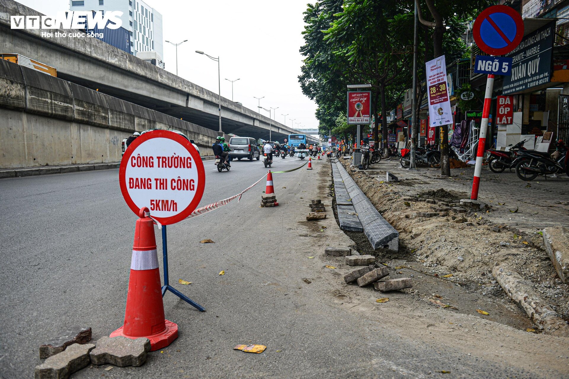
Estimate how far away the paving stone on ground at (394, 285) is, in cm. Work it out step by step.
Opposite edges: (374, 287), (411, 282)
True size: about 33.6 cm
Size in pixels = sqrt((411 - 374)^2 + (287 - 282)^2) = 37 px
Focal length: about 400 px
Depth = focal length * true size / size in pixels = 400 * 33.6 / 37 = 363.2 cm
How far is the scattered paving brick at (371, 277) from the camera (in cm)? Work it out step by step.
Opposite edges: (357, 283), (387, 269)
True size: about 30.6 cm
Size in pixels = sqrt((387 - 357)^2 + (283 - 269)^2) = 33 px
Depth = focal length * true size / size in pixels = 400 * 30.6 / 33 = 370.9 cm
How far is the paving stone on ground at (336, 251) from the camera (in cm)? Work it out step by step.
Opposite edges: (324, 251), (351, 251)
True size: about 31.1 cm
Size in pixels = 351 - 324 = 27 px
Depth = focal length * true size / size in pixels = 400 * 31.1 / 27 = 460.7 cm
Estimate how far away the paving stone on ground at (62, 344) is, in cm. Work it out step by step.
Opposite edges: (39, 350), (91, 330)
True size: about 34.6 cm
Size in pixels = sqrt((91 - 39)^2 + (350 - 330)^2) = 56 px
Depth = focal length * true size / size in pixels = 400 * 34.6 / 56 = 247.1 cm
